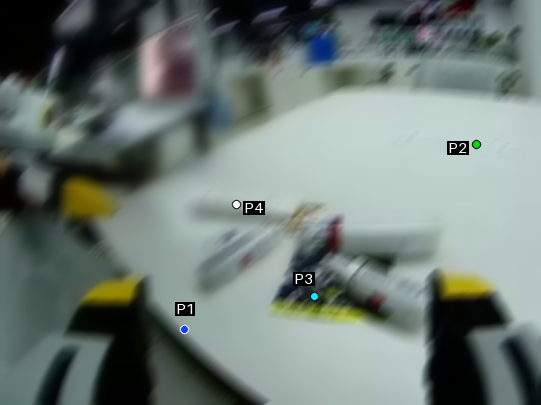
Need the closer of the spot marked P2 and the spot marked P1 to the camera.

The spot marked P1.

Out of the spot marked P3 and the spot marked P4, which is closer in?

The spot marked P3.

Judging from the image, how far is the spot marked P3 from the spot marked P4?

20.5 cm.

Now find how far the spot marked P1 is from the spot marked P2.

62.4 cm.

